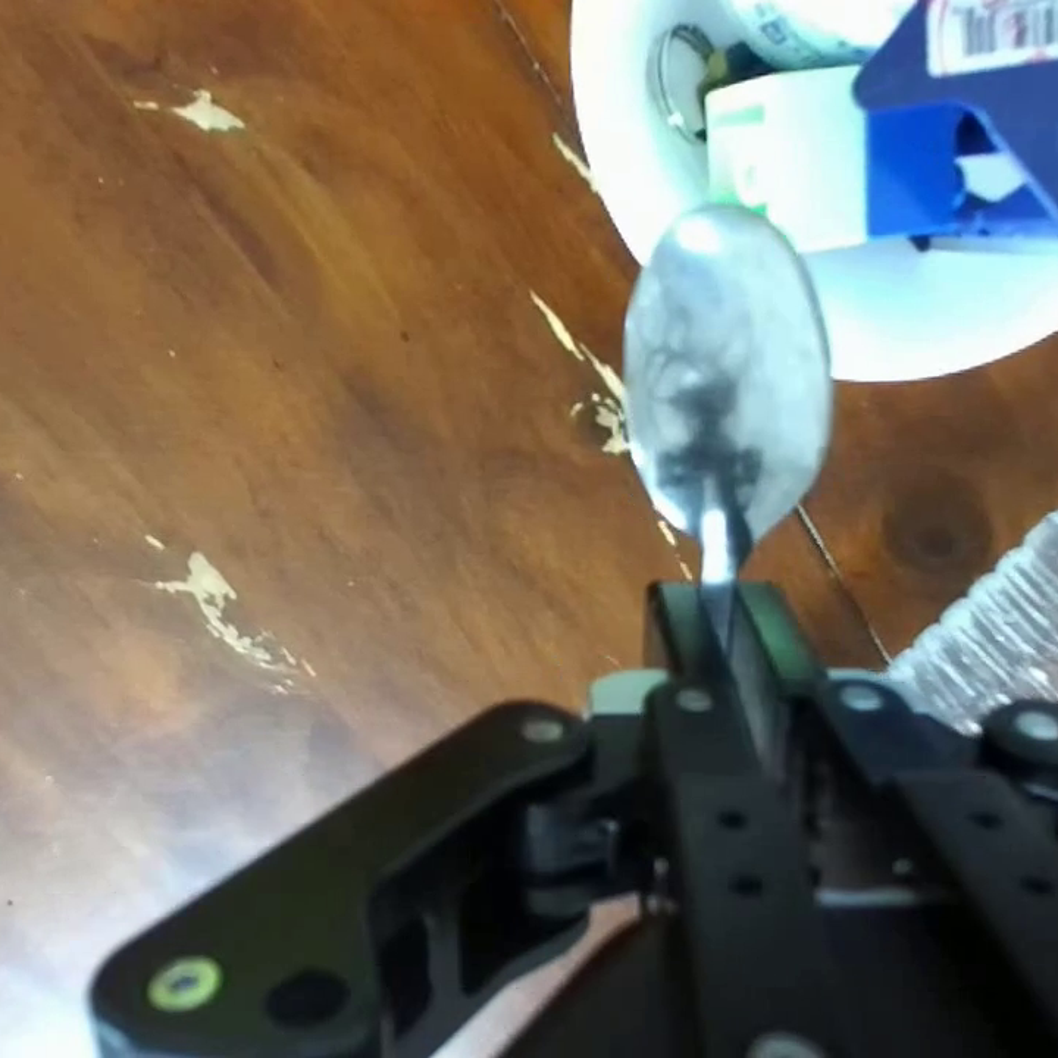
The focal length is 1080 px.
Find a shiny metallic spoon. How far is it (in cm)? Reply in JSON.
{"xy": [728, 343], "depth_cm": 15.2}
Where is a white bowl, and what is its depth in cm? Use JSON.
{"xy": [944, 310], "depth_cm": 24.6}
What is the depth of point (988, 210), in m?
0.217
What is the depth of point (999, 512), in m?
0.294
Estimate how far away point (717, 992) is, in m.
0.074
